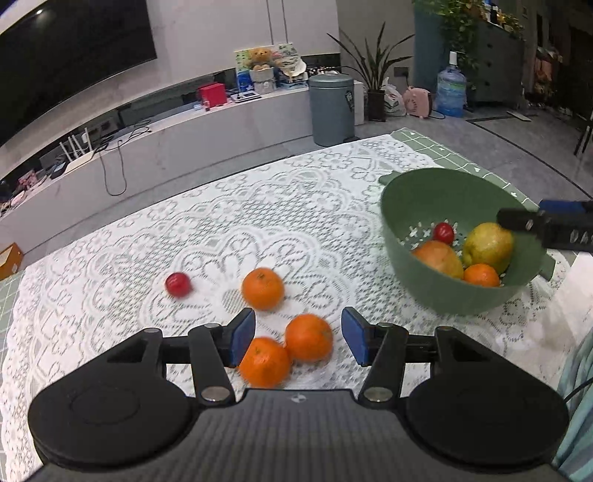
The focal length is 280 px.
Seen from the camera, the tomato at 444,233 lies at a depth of 12.3 in.
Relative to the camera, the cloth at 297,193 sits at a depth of 17.5 in.
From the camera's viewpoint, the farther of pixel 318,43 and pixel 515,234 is pixel 318,43.
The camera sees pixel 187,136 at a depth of 51.9 in.
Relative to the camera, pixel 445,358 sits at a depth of 2.9 in.
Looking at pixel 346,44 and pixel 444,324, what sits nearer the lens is pixel 444,324.
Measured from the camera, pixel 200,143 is 54.1 in away.
